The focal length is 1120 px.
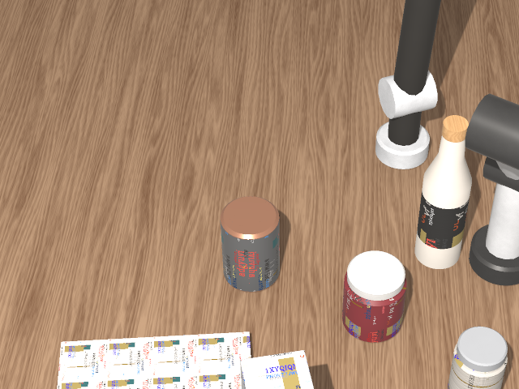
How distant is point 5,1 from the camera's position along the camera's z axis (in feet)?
6.257

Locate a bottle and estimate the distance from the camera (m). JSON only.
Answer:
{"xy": [444, 199], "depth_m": 1.379}

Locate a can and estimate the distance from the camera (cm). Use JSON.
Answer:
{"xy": [250, 243], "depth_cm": 137.8}

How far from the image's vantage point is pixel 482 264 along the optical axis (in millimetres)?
1438

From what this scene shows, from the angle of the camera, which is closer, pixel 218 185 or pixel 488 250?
pixel 488 250

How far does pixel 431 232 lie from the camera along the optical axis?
4.685ft

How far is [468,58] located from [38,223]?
725mm

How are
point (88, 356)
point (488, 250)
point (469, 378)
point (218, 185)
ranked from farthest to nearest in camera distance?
point (218, 185) → point (488, 250) → point (88, 356) → point (469, 378)

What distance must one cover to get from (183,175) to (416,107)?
0.344 m

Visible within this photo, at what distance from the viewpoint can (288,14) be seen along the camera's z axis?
1.866 metres

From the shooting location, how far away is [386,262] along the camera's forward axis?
135.4 cm

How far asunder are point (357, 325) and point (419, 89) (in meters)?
0.350

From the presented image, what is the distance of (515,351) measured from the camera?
1377mm

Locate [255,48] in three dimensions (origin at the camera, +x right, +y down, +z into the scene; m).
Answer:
(-0.006, -0.236, 1.805)

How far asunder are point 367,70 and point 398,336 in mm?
523

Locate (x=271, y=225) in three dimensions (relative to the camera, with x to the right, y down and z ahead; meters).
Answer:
(0.015, 0.039, 1.382)

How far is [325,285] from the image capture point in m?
1.456

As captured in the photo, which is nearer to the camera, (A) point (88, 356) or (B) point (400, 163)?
(A) point (88, 356)

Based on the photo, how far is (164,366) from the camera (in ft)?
4.416
